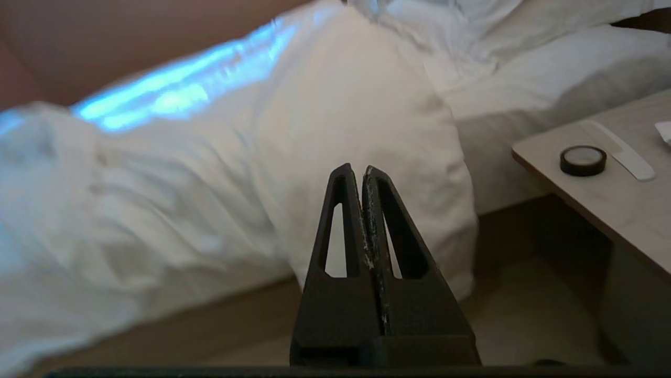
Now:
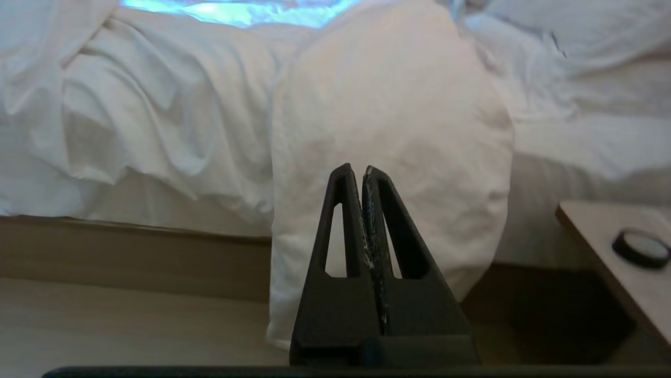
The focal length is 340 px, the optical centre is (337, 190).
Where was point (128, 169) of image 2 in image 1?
[166, 267]
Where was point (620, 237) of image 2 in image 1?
[562, 158]
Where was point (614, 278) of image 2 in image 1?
[566, 194]
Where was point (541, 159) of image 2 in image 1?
[483, 116]
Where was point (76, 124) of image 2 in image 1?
[113, 252]
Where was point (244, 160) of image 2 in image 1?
[248, 224]
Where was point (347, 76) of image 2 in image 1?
[298, 126]
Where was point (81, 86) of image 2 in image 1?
[104, 220]
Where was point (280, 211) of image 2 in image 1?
[291, 251]
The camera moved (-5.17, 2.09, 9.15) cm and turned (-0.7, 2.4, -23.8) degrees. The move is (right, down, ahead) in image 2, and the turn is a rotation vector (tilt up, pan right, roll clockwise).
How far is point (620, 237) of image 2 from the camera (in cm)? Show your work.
Match in image 1: (562, 158)
Lens distortion: small
With the camera's turn undone = (562, 158) rotated by (0.7, -2.4, 23.8) degrees = (537, 243)
Disparity in x = 537 − 620 = -83 px
Pixels from centre = 537 − 337 = 200 px
Depth = (focal length × move right − pixels from centre × move ahead) / disparity = (340 × (-5.17) − 200 × 9.15) / (-83) = (-1757.8 − 1830) / (-83) = -3587.8 / (-83) = 43.2 cm
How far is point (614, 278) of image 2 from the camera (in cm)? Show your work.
Match in image 1: (566, 194)
Lens distortion: small
With the camera's turn undone = (566, 194) rotated by (0.7, -2.4, 23.8) degrees = (526, 277)
Disparity in x = 526 − 614 = -88 px
Pixels from centre = 526 − 337 = 189 px
Depth = (focal length × move right − pixels from centre × move ahead) / disparity = (340 × (-5.17) − 189 × 9.15) / (-88) = (-1757.8 − 1729.35) / (-88) = -3487.15 / (-88) = 39.6 cm
